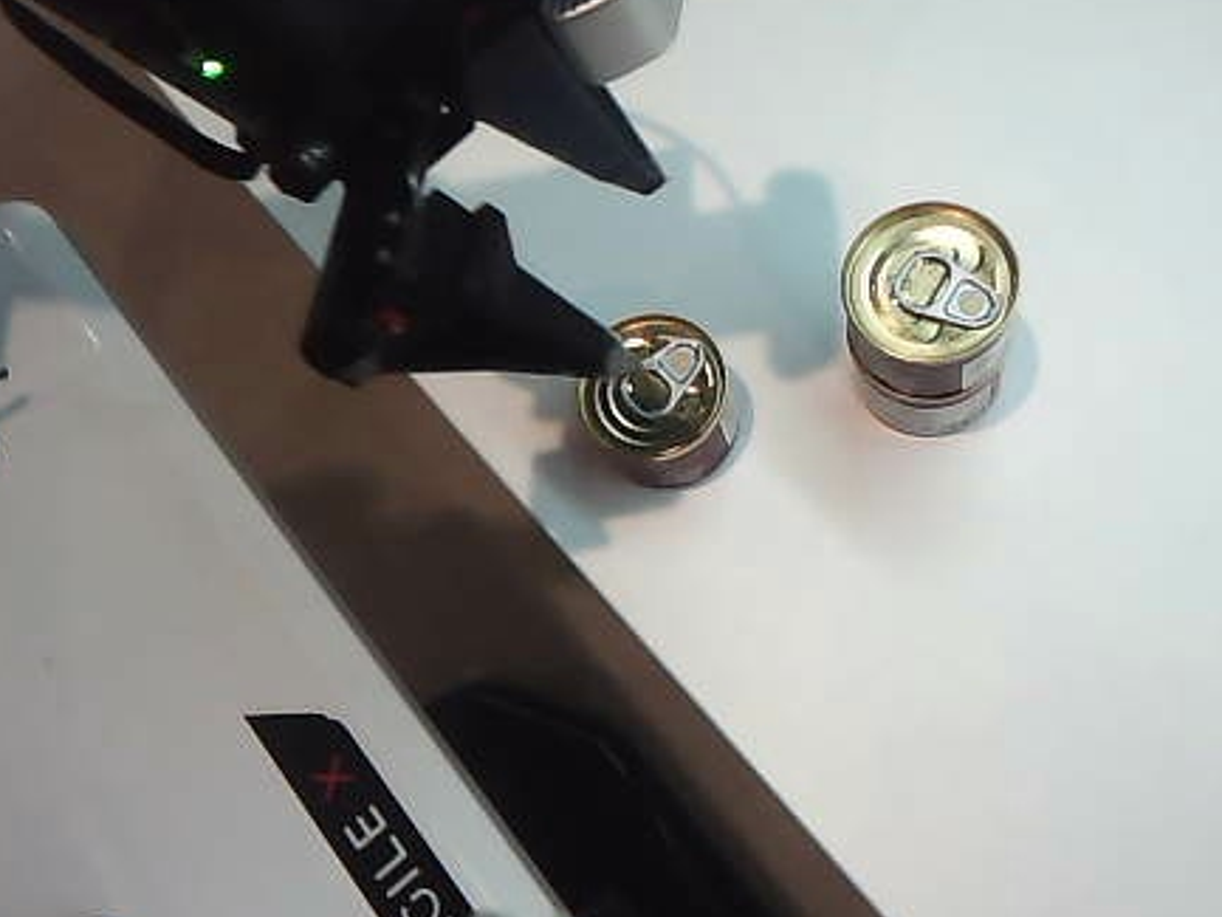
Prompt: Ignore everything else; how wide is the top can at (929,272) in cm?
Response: 5.1 centimeters

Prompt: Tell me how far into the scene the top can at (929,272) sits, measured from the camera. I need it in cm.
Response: 39.8 centimeters

